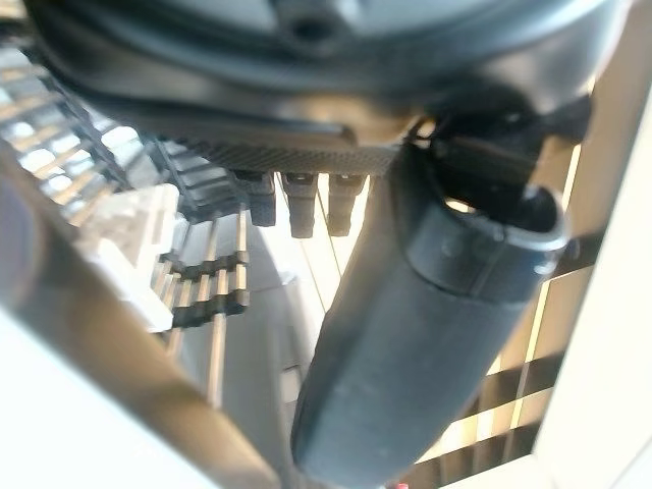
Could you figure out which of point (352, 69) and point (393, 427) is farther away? point (393, 427)
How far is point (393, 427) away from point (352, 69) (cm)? approx. 7.4 centimeters
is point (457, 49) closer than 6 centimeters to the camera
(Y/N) Y
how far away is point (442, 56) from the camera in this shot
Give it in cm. approx. 4.1 centimeters
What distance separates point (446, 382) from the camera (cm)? approx. 6.4 centimeters
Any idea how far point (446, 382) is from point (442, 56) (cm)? approx. 5.8 centimeters
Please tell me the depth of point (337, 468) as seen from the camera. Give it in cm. approx. 8.7 centimeters
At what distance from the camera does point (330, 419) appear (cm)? approx. 7.8 centimeters
